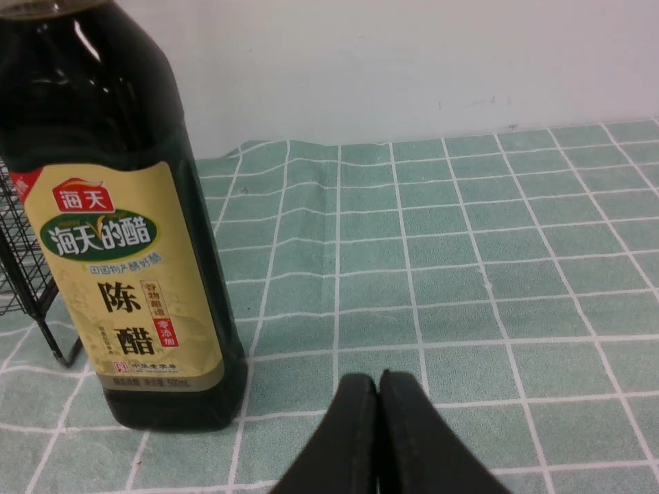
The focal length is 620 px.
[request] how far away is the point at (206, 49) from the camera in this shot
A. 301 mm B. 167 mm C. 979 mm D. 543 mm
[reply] D
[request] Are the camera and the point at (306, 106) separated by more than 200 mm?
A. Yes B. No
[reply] A
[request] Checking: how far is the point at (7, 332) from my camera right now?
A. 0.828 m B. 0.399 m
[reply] B
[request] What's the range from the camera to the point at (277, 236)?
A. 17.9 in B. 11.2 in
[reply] A
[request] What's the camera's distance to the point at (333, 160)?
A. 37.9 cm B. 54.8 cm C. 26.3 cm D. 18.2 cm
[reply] B
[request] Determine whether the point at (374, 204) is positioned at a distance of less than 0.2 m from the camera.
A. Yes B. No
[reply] B
